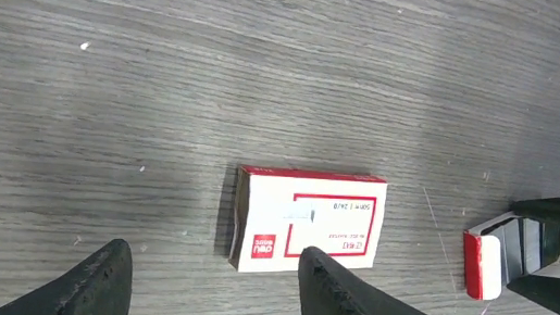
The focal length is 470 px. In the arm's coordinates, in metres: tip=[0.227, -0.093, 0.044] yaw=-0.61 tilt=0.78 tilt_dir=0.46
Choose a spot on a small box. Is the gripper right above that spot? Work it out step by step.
Small box: pixel (301, 208)
Spot straight below the gripper: (174, 227)
Gap right in the picture ≈ 0.048 m
Gap up in the picture ≈ 0.006 m
Picture right, in the arm's axes = (cos(yaw), sin(yaw)) = (cos(-0.61), sin(-0.61)) = (0.820, -0.573)
Picture up, in the arm's axes = (-sin(yaw), cos(yaw)) = (0.573, 0.820)
Move = gap right × picture right + gap up × picture up = 0.048 × (0.820, -0.573) + 0.006 × (0.573, 0.820) = (0.043, -0.023) m
Goal = tip + move = (0.227, -0.093) + (0.043, -0.023) = (0.270, -0.116) m
Distance to move = √(0.043² + (-0.023)²) = 0.049 m
Lined up (within 0.02 m)? 0.049 ≥ 0.02, so no
